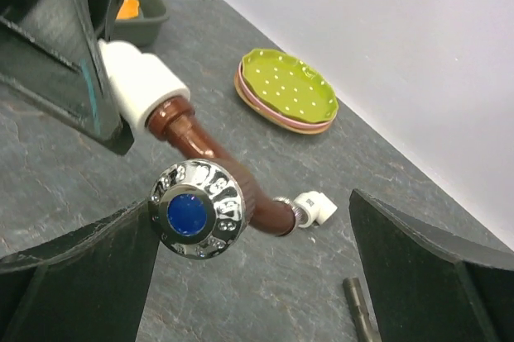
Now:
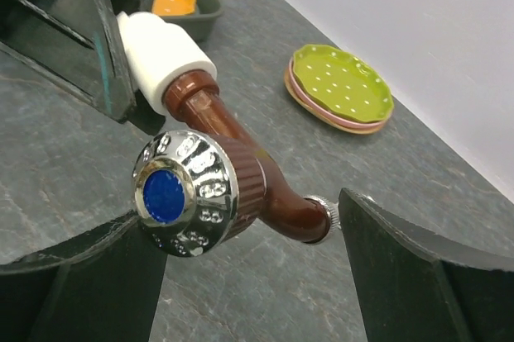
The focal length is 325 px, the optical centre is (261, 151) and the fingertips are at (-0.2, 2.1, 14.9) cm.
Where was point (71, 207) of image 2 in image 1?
[13, 225]
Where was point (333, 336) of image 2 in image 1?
[297, 329]
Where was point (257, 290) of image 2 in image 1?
[221, 292]
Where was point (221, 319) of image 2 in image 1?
[186, 325]
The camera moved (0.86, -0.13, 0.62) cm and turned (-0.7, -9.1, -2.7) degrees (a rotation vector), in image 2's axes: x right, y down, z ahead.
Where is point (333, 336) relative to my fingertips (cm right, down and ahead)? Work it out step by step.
Same point in image 1: (297, 329)
Lens distortion: small
Without the rotation = (297, 329) rotated by (0.7, 9.1, 2.7) degrees = (342, 332)
Shift in x = 342 − 333 = 9 px, too small to triangulate
Depth by eye ≈ 32.2 cm
Right of the camera ≈ 7.2 cm
Down from the camera ≈ 18.6 cm
Offset = (right, down, depth) − fingertips = (7.2, 18.6, 32.2) − (-0.2, 2.1, 14.9) = (7.4, 16.5, 17.3) cm
Between the fingers? no
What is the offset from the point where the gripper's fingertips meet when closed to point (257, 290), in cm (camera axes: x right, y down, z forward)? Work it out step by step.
Same point in image 1: (221, 292)
Lens distortion: small
Without the rotation = (221, 292) rotated by (0.7, 9.1, 2.7) degrees = (266, 285)
Shift in x = 266 − 257 = 9 px, too small to triangulate
Depth by eye ≈ 32.9 cm
Right of the camera = (x − centre x) × depth ÷ focal length = (257 − 261) × 32.9 ÷ 325 = -0.4 cm
Down from the camera = (y − centre y) × depth ÷ focal length = (290 − 151) × 32.9 ÷ 325 = 14.1 cm
Offset = (right, down, depth) − fingertips = (-0.4, 14.1, 32.9) − (-0.2, 2.1, 14.9) = (-0.2, 12.0, 18.0) cm
Between the fingers? no
